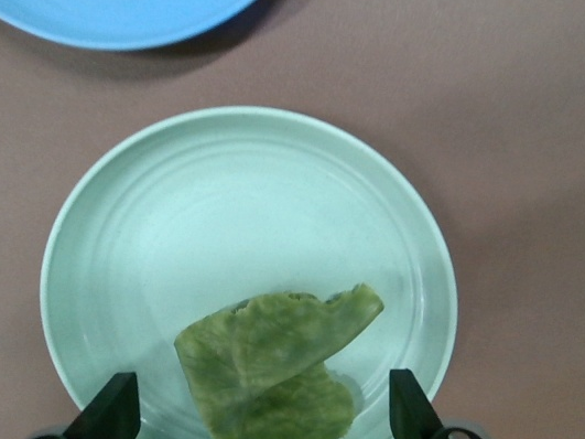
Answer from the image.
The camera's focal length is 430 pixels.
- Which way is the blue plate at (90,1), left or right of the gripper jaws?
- left
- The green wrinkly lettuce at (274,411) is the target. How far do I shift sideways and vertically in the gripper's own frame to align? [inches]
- right: 0.1 inches and down: 1.6 inches
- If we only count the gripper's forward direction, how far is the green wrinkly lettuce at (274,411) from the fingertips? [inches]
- 1.6 inches
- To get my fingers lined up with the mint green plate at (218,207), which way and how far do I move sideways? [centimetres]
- left: 2.6 centimetres
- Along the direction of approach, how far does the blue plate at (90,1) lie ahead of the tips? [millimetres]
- 40 millimetres
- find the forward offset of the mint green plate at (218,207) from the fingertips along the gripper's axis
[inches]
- 2.2 inches
